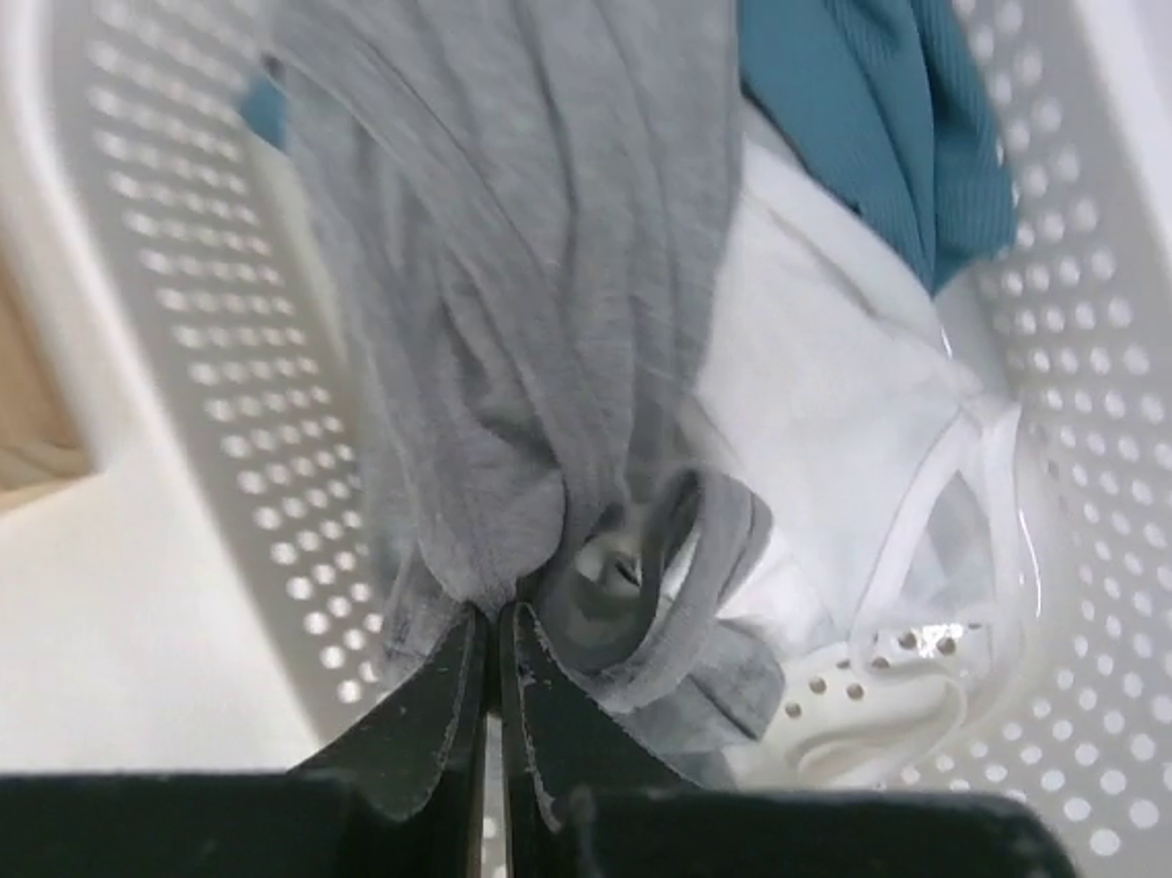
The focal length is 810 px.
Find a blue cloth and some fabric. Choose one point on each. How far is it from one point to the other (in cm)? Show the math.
Blue cloth: at (870, 83), depth ≈ 19.3 cm
Fabric: at (519, 163), depth ≈ 18.5 cm
Difference in the image plane ≈ 8.8 cm
Depth difference = 19.3 - 18.5 = 0.8 cm
Straight-line distance = √(difference in the image plane² + depth difference²) = √(8.8² + 0.8²) = 8.8 cm
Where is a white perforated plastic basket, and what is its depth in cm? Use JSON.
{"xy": [130, 142], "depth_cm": 23.4}
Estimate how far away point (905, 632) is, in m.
0.263
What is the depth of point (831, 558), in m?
0.227
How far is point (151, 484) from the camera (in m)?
0.327
